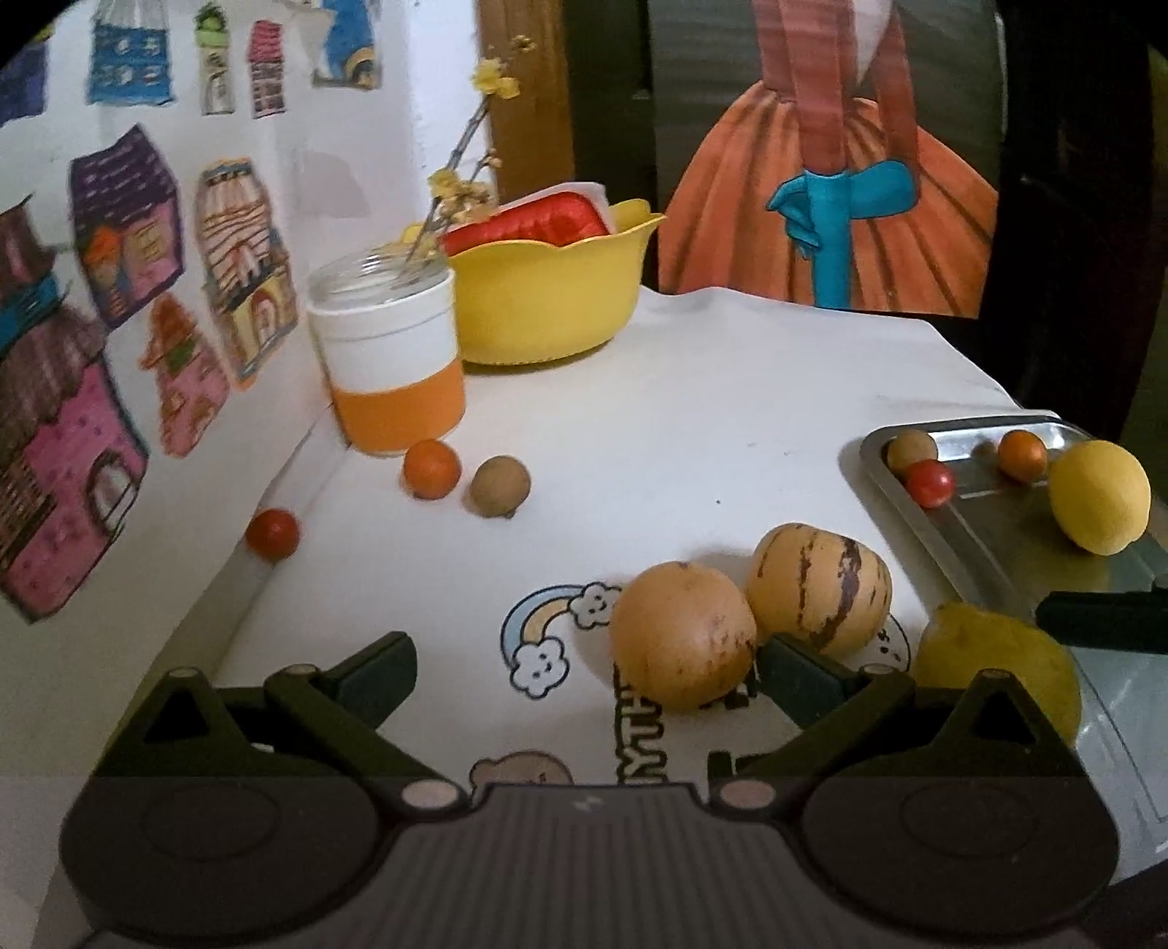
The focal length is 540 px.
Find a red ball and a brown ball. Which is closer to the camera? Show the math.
Red ball: at (272, 533), depth ≈ 21.8 cm
Brown ball: at (499, 485), depth ≈ 24.3 cm
Compare the depths: 21.8 < 24.3
Answer: red ball
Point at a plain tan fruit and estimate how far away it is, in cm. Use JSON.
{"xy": [682, 635], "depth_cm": 15.0}
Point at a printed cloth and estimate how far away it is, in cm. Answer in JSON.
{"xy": [694, 409], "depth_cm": 32.5}
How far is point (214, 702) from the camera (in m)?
0.073
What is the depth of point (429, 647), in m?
0.191
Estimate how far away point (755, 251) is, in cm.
69.8
